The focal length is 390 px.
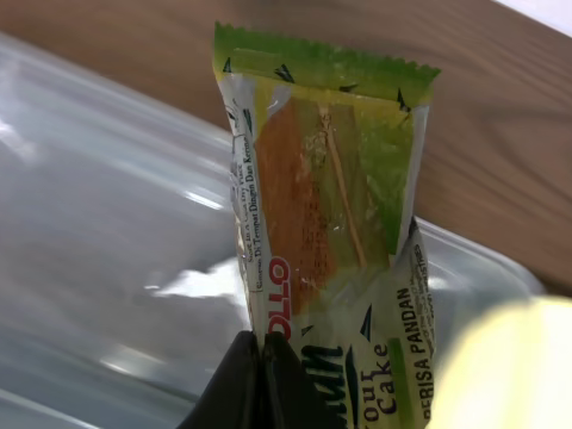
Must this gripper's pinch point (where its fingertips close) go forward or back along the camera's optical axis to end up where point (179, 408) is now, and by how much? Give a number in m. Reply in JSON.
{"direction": "forward", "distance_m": 0.125}

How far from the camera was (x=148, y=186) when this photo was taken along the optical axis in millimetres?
237

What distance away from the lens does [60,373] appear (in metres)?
0.209

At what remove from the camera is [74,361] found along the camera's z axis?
211 millimetres

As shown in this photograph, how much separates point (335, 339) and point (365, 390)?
0.049 ft

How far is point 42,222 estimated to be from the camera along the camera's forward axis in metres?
0.220

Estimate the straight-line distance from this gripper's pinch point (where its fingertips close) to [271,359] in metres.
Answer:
0.020

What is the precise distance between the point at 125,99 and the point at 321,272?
20.3 centimetres

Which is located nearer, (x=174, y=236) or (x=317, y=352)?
(x=317, y=352)

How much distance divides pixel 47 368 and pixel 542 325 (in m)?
0.313

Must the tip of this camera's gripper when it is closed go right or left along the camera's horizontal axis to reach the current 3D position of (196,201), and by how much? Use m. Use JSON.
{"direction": "left", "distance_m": 0.049}

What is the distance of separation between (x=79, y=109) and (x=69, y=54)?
0.039 m

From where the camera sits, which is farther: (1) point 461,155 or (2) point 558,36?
(2) point 558,36

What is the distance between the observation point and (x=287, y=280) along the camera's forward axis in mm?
98

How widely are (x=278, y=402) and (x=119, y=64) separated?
25.0 centimetres

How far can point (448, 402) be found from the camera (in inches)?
9.85

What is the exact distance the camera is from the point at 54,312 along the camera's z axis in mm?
213

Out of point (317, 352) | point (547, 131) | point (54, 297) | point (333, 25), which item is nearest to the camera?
point (317, 352)

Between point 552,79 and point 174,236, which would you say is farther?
point 552,79

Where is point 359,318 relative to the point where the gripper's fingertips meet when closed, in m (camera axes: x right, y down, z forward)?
(0.027, -0.007, 0.008)

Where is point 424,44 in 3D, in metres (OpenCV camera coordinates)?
(0.104, -0.128, 0.298)

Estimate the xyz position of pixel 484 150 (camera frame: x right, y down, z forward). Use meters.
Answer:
(0.144, -0.047, 0.294)

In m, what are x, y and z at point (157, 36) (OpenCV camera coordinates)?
(-0.087, -0.121, 0.255)

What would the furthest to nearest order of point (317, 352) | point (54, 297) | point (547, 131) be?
point (547, 131) → point (54, 297) → point (317, 352)

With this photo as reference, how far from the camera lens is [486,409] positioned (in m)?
0.257

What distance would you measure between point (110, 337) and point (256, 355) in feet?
0.557

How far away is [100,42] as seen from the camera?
0.246 m
